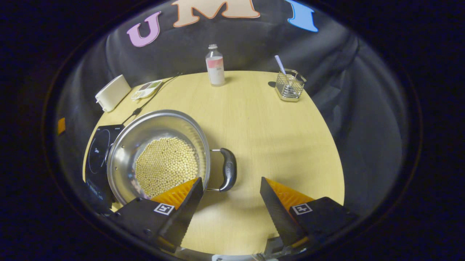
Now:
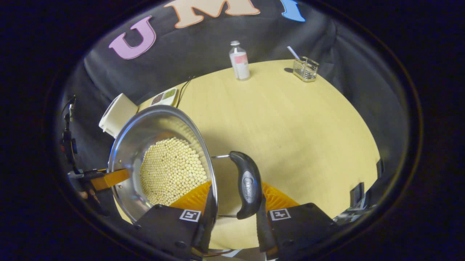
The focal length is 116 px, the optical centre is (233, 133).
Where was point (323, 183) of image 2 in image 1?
hidden
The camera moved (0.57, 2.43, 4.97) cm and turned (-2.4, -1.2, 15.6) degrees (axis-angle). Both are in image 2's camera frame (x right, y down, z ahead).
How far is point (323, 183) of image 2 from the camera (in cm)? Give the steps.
In image 1: hidden, so can't triangulate
Depth ≈ 13.9 cm
